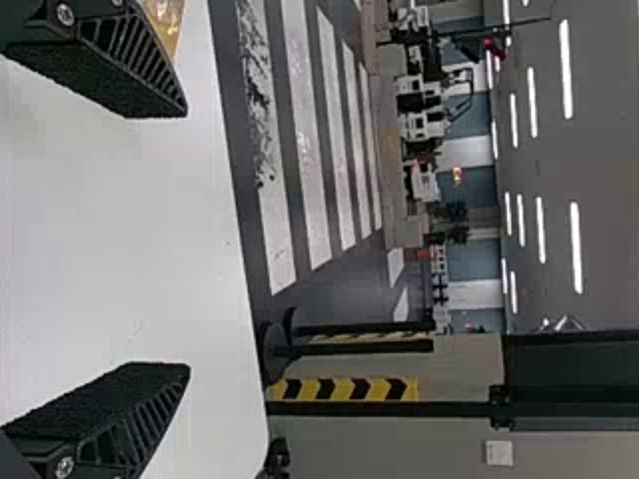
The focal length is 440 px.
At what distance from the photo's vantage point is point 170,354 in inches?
17.79

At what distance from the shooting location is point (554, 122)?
635.2 cm

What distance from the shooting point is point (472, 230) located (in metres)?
11.98

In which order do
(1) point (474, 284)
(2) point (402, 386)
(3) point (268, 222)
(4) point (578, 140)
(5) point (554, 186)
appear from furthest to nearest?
(1) point (474, 284)
(5) point (554, 186)
(4) point (578, 140)
(3) point (268, 222)
(2) point (402, 386)

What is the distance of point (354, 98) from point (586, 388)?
4.48 m

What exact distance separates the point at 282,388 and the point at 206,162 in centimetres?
206.4

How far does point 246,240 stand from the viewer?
2270 mm

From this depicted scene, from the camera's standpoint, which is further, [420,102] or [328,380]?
[420,102]

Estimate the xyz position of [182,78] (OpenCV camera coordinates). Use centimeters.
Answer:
(-15.6, -18.5, 50.7)

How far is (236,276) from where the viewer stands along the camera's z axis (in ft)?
1.94

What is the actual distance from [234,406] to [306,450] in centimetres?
205.6

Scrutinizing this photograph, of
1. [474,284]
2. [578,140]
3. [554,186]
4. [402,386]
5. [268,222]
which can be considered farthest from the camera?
[474,284]

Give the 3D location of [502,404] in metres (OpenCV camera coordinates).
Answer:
(0.564, 0.510, 1.301)

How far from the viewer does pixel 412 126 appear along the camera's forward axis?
8.81 m

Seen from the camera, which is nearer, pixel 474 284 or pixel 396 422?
pixel 396 422

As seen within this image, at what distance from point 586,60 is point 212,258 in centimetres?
572.3

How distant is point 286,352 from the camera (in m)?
2.38

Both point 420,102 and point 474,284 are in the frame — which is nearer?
point 420,102

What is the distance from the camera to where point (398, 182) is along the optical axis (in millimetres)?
7130

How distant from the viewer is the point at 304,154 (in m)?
3.24

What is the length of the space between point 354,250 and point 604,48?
10.859ft

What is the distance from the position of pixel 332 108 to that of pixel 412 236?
309.9cm

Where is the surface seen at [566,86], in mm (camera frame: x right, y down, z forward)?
(3239, -2012, 5457)
